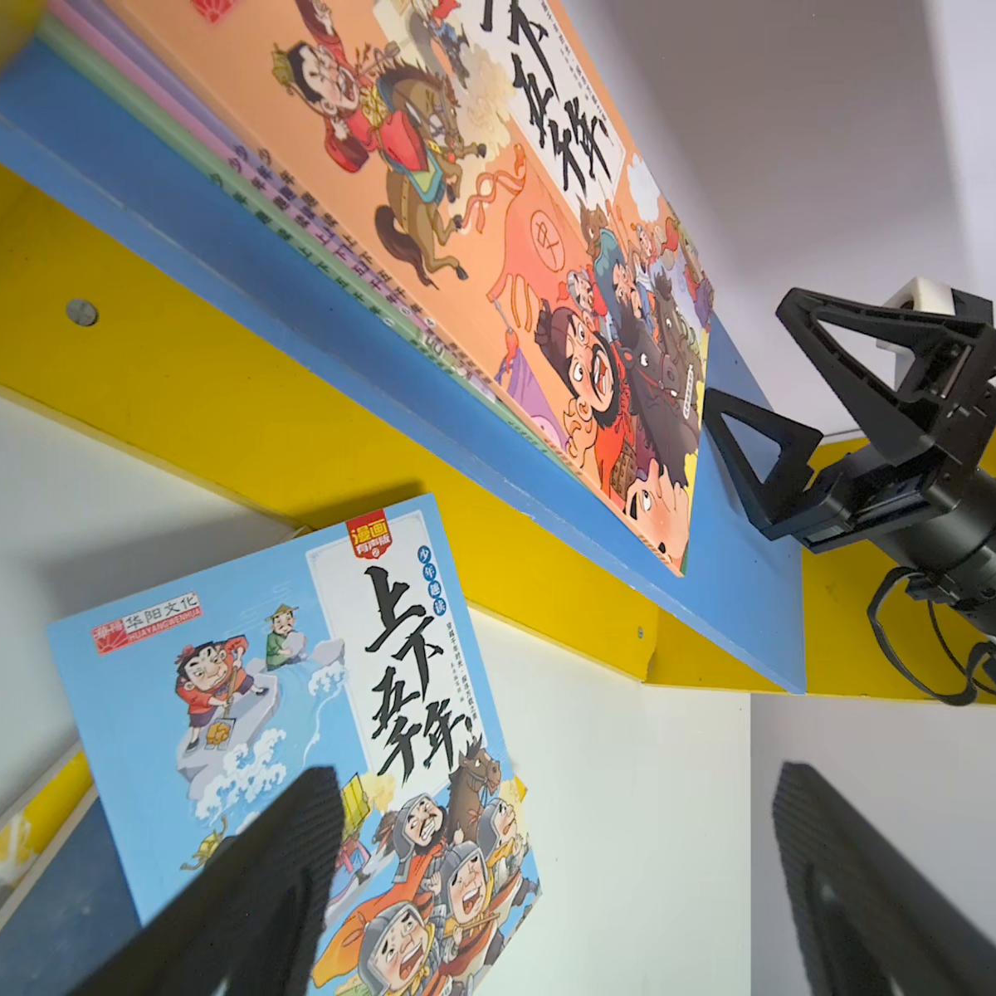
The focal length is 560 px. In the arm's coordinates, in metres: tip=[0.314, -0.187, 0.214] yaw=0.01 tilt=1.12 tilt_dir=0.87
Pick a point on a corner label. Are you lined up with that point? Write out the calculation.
Corner label: at (148, 622)
Where the gripper would land if lowered vertically: (157, 722)
Gap right in the image ~ -0.009 m
Gap up in the image ~ 0.032 m
Image right, in the arm's axes = (cos(yaw), sin(yaw)) = (cos(0.01), sin(0.01)) = (1.000, 0.010)
Image up, in the arm's axes = (-sin(yaw), cos(yaw)) = (-0.010, 1.000)
Move = gap right * image right + gap up * image up = -0.009 * (1.000, 0.010) + 0.032 * (-0.010, 1.000) = (-0.009, 0.032) m
Target = tip + move = (0.314, -0.187) + (-0.009, 0.032) = (0.305, -0.155) m
Length of the move = sqrt((-0.009)**2 + 0.032**2) = 0.033 m
Lined up (within 0.02 m)? 0.033 >= 0.02, so no
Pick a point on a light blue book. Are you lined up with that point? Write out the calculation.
Light blue book: at (307, 717)
Where the gripper would land if lowered vertically: (157, 722)
Gap right in the image ~ 0.056 m
Gap up in the image ~ -0.003 m
Image right, in the arm's axes = (cos(yaw), sin(yaw)) = (cos(0.01), sin(0.01)) = (1.000, 0.010)
Image up, in the arm's axes = (-sin(yaw), cos(yaw)) = (-0.010, 1.000)
Move = gap right * image right + gap up * image up = 0.056 * (1.000, 0.010) + (-0.003) * (-0.010, 1.000) = (0.056, -0.002) m
Target = tip + move = (0.314, -0.187) + (0.056, -0.002) = (0.370, -0.189) m
Length of the move = sqrt(0.056**2 + (-0.002)**2) = 0.056 m
Lined up (within 0.02 m)? 0.056 >= 0.02, so no
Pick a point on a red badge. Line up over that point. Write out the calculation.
Red badge: at (368, 538)
Where the gripper would land if lowered vertically: (157, 722)
Gap right in the image ~ 0.080 m
Gap up in the image ~ 0.074 m
Image right, in the arm's axes = (cos(yaw), sin(yaw)) = (cos(0.01), sin(0.01)) = (1.000, 0.010)
Image up, in the arm's axes = (-sin(yaw), cos(yaw)) = (-0.010, 1.000)
Move = gap right * image right + gap up * image up = 0.080 * (1.000, 0.010) + 0.074 * (-0.010, 1.000) = (0.079, 0.075) m
Target = tip + move = (0.314, -0.187) + (0.079, 0.075) = (0.393, -0.112) m
Length of the move = sqrt(0.079**2 + 0.075**2) = 0.109 m
Lined up to begin with (within 0.02 m)? 0.109 >= 0.02, so no
